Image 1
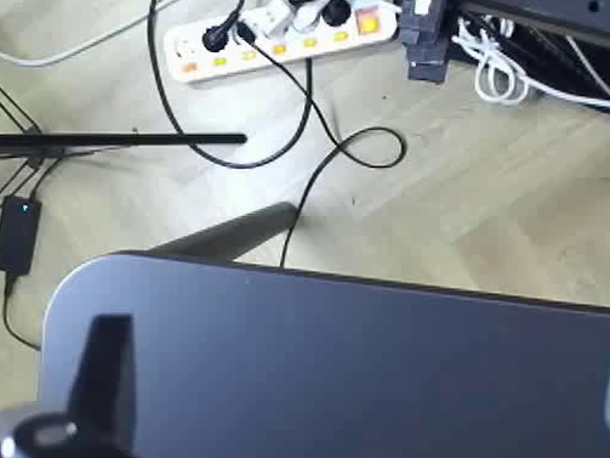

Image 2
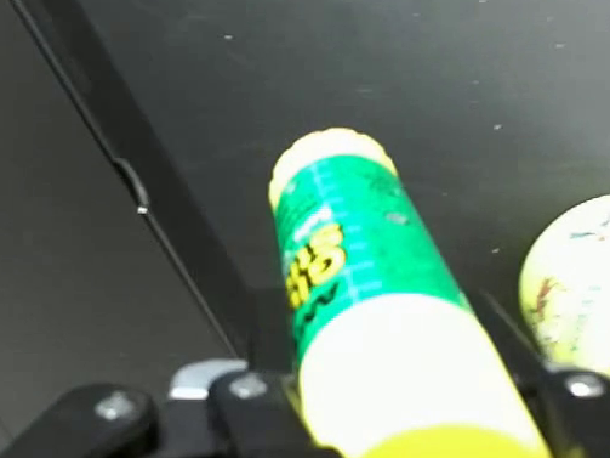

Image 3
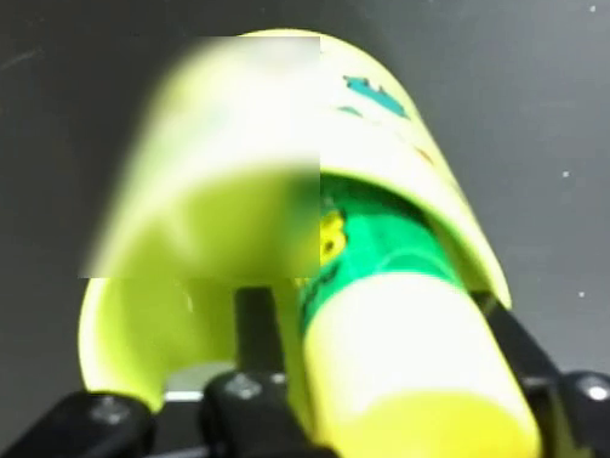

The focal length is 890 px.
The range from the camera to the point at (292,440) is 0.11 m.
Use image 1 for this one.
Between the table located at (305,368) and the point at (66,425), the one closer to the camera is the point at (66,425).
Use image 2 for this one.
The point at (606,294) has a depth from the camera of 0.33 m.
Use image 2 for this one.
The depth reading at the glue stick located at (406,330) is 0.13 m.
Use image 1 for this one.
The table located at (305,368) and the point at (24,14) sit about 1.46 m from each other.
